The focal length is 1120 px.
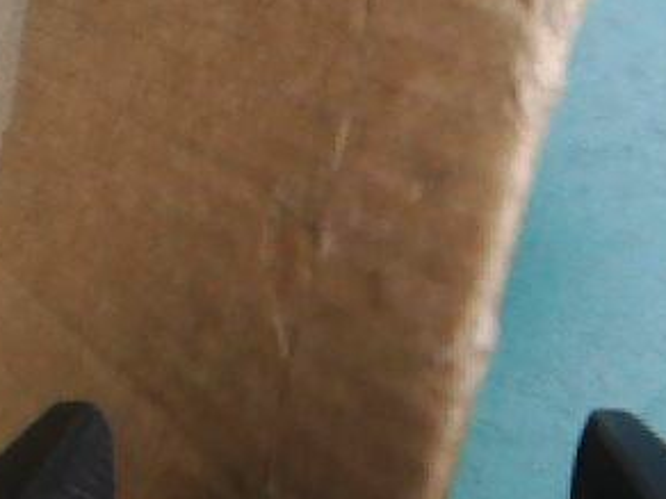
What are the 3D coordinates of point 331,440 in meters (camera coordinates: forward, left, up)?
(0.107, 0.000, -0.018)

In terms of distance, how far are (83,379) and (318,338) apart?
2.31 inches

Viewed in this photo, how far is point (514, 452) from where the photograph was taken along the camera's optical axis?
21.2cm

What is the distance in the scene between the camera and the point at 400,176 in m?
0.10

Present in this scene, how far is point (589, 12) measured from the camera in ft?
0.66

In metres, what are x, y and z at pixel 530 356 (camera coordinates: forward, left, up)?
(0.209, -0.036, -0.020)

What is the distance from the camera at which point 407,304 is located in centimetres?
10.0

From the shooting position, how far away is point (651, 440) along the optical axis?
0.368 ft

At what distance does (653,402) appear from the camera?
21.0 centimetres

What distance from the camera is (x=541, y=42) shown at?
0.298ft

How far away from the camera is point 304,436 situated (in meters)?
0.11

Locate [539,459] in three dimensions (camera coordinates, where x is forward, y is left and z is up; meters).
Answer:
(0.212, -0.038, -0.039)

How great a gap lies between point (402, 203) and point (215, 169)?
0.04 m

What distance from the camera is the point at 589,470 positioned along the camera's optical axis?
113 mm
